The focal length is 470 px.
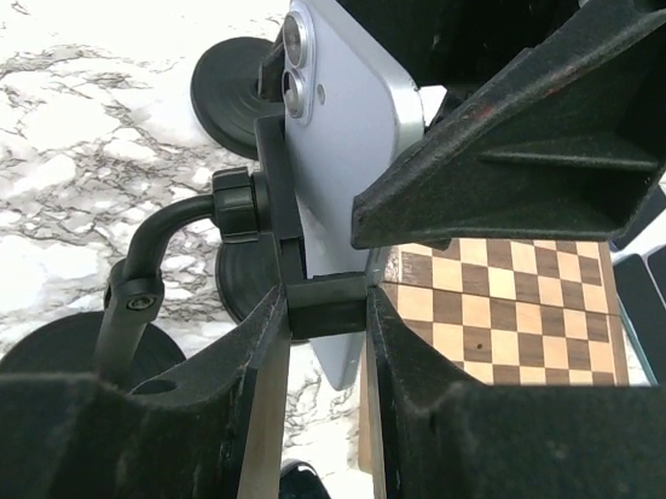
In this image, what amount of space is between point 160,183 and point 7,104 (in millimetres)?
111

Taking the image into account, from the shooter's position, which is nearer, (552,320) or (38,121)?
(38,121)

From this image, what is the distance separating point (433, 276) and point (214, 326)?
0.603ft

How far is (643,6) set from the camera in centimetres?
9.3

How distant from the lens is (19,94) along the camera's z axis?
335 mm

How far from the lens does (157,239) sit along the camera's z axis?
192 mm

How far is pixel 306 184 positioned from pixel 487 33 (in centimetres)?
8.6

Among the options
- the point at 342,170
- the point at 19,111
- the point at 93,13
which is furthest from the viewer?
the point at 93,13

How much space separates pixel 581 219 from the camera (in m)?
0.129

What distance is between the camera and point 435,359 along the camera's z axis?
8.9 centimetres

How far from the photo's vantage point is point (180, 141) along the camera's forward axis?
0.373 meters

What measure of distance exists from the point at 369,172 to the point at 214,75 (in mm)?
308

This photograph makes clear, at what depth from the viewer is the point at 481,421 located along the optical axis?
3.3cm

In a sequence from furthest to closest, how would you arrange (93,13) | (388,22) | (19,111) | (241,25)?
(241,25) > (93,13) > (19,111) > (388,22)

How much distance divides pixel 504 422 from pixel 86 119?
1.264ft

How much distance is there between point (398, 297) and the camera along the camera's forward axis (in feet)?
1.261

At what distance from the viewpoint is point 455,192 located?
11.4cm

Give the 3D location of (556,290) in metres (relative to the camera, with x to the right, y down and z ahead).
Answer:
(0.221, 0.040, 0.459)

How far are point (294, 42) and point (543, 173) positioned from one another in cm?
7.8

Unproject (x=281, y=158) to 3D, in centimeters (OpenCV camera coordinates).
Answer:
(-1.9, -3.3, 17.1)

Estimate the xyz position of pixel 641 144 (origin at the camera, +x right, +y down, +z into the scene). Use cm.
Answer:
(8.0, -2.7, 11.8)

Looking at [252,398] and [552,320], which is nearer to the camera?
[252,398]

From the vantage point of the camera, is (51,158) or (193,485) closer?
(193,485)
